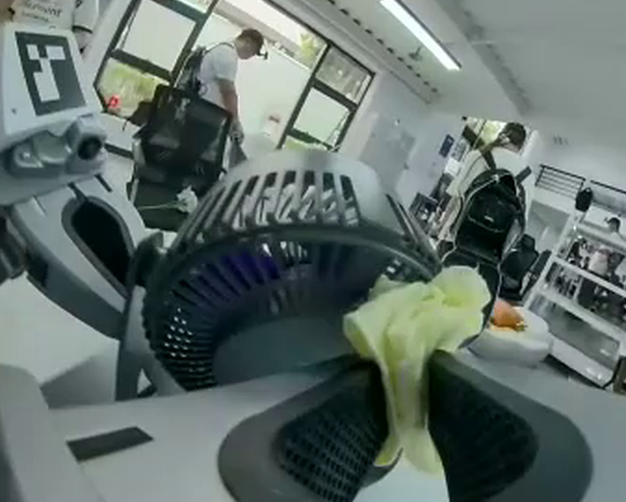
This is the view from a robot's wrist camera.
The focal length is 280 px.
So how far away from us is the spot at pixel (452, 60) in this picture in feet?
7.6 ft from the camera.
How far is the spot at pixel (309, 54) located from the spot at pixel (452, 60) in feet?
Around 7.2 ft.
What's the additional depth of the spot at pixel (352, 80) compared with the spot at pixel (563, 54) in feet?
I'd say 8.2 ft.
